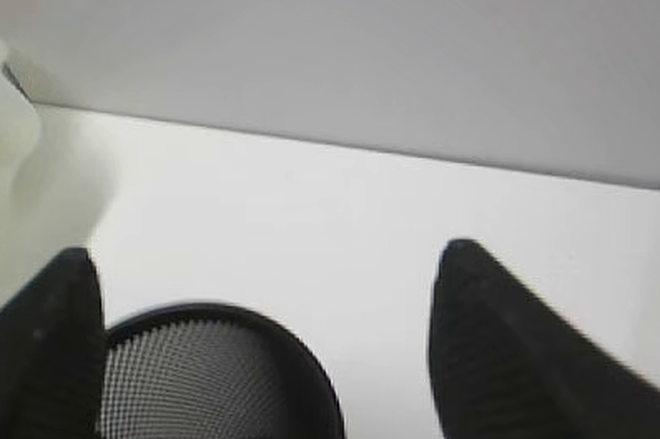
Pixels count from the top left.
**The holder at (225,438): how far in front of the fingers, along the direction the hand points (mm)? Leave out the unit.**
92

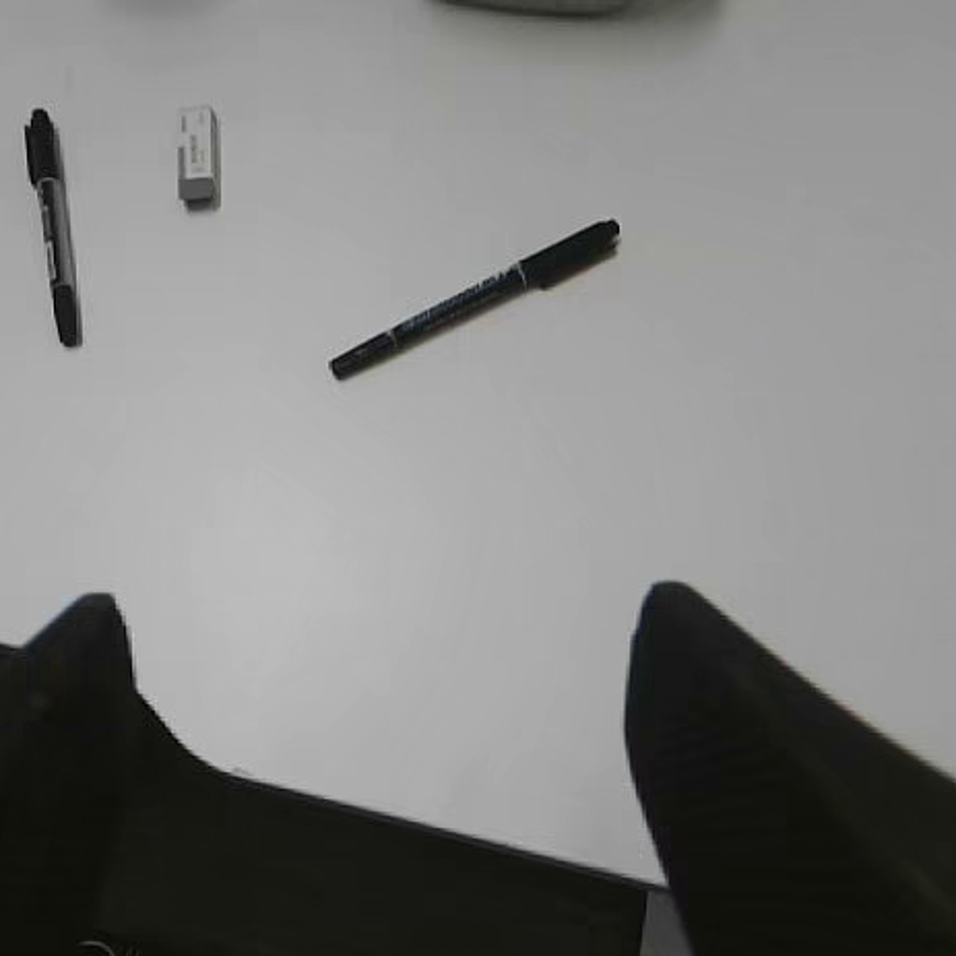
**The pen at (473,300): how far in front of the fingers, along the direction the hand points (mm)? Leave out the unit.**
306

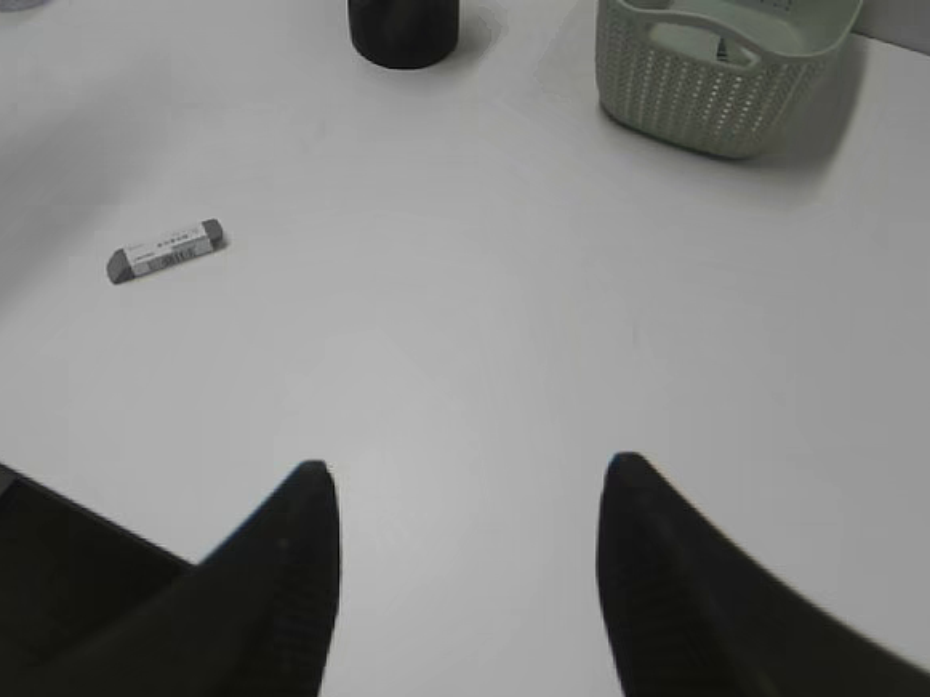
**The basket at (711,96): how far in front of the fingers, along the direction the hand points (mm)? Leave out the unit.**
390

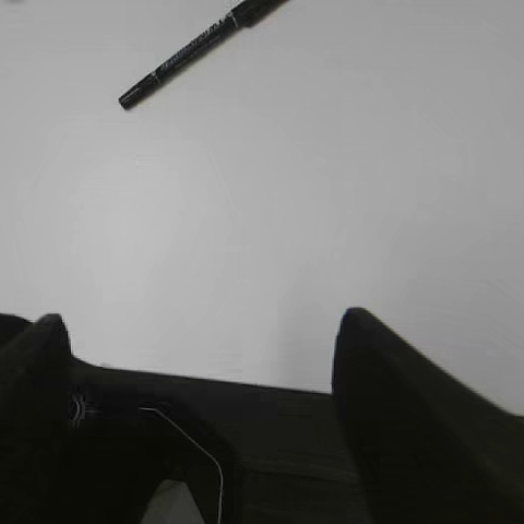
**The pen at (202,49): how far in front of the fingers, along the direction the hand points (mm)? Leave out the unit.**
264

